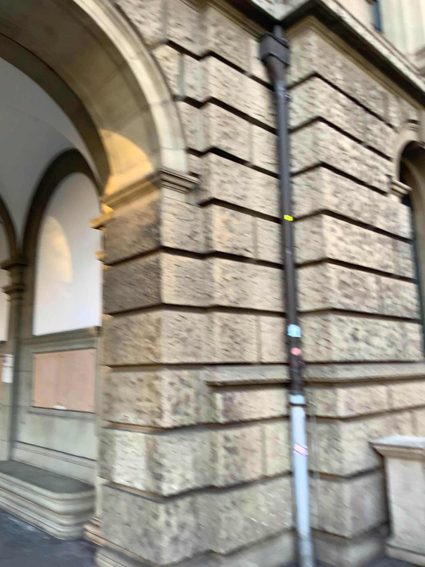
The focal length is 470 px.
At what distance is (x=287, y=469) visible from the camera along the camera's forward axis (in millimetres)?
4473

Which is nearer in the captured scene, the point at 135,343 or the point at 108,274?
the point at 135,343

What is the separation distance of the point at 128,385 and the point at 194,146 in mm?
2320

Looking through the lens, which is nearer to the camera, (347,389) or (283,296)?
(347,389)

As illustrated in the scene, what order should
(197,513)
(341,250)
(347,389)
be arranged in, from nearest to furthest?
(197,513) < (347,389) < (341,250)

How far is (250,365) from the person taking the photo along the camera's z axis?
4.38m

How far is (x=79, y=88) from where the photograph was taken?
4.77 meters

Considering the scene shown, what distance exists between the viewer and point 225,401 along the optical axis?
4180mm

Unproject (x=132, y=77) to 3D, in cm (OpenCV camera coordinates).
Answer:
(-72, -183, 428)

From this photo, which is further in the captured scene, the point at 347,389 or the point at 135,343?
the point at 347,389

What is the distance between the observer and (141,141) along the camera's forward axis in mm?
4465

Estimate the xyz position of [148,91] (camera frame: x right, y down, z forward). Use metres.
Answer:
(-0.59, -1.73, 4.35)

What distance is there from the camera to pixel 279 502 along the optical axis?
434cm

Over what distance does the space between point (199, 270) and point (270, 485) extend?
2077 mm

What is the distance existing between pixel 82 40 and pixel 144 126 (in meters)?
0.90

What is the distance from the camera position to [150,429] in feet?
12.7

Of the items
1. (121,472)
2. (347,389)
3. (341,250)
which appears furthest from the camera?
(341,250)

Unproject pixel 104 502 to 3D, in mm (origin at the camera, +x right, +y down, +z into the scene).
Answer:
(-975, 2043, 4246)

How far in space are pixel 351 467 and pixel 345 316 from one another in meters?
1.40

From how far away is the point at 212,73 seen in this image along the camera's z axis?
4758 mm

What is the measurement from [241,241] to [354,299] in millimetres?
1287

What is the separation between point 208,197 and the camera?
4438 mm

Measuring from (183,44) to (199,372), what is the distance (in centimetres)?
316
